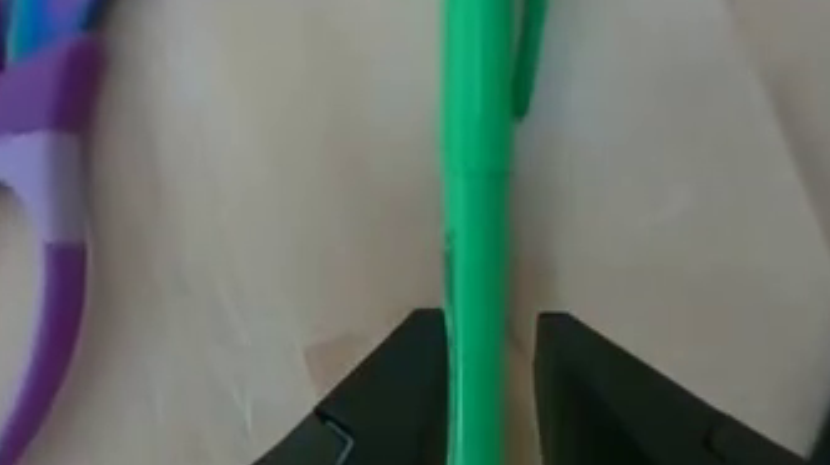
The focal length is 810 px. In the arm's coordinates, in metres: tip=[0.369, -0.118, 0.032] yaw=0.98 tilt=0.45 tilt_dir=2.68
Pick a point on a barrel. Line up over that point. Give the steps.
Barrel: at (478, 282)
Spot straight below the gripper: (489, 336)
Offset right in the picture: about -0.002 m
Offset up in the picture: about 0.008 m
Picture right, in the arm's axes = (cos(yaw), sin(yaw)) = (cos(0.98), sin(0.98)) = (0.557, 0.830)
Picture up, in the arm's axes = (-sin(yaw), cos(yaw)) = (-0.830, 0.557)
Move = offset right * picture right + offset up * picture up = -0.002 * (0.557, 0.830) + 0.008 * (-0.830, 0.557) = (-0.008, 0.003) m
Goal = tip + move = (0.369, -0.118) + (-0.008, 0.003) = (0.361, -0.115) m
Length of the move = sqrt((-0.008)^2 + 0.003^2) = 0.009 m
Lined up already (within 0.02 m)? 0.009 < 0.02, so yes
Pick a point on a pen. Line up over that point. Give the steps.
Pen: at (485, 48)
Spot straight below the gripper: (489, 336)
Offset right in the picture: about 0.000 m
Offset up in the picture: about 0.045 m
Picture right, in the arm's axes = (cos(yaw), sin(yaw)) = (cos(0.98), sin(0.98)) = (0.557, 0.830)
Picture up, in the arm's axes = (-sin(yaw), cos(yaw)) = (-0.830, 0.557)
Move = offset right * picture right + offset up * picture up = 0.000 * (0.557, 0.830) + 0.045 * (-0.830, 0.557) = (-0.037, 0.025) m
Goal = tip + move = (0.369, -0.118) + (-0.037, 0.025) = (0.332, -0.093) m
Length of the move = sqrt((-0.037)^2 + 0.025^2) = 0.045 m
Lined up already (within 0.02 m)? 0.045 >= 0.02, so no
